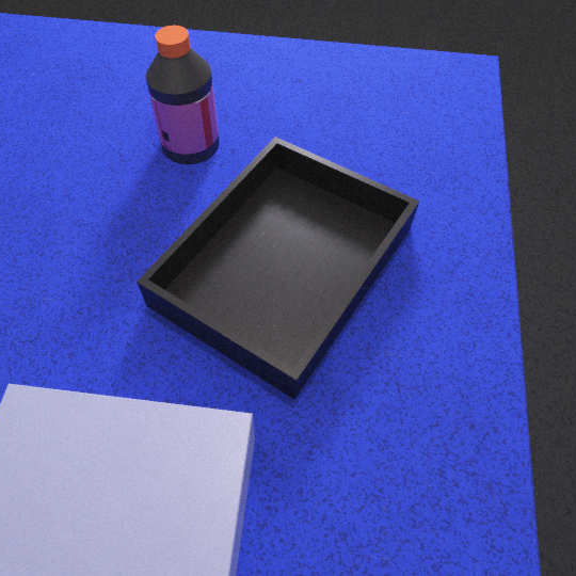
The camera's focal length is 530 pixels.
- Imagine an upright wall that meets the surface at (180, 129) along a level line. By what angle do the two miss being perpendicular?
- roughly 90°
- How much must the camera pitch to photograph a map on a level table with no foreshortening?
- roughly 33°
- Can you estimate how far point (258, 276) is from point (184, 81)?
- roughly 194mm
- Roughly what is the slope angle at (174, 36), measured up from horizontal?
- roughly 0°
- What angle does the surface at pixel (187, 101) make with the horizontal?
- roughly 90°
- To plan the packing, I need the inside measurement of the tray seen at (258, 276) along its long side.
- roughly 195mm
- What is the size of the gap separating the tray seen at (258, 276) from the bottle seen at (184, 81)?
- roughly 65mm
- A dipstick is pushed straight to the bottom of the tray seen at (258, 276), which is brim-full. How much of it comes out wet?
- roughly 33mm
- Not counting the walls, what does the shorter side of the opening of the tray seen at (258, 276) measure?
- roughly 143mm
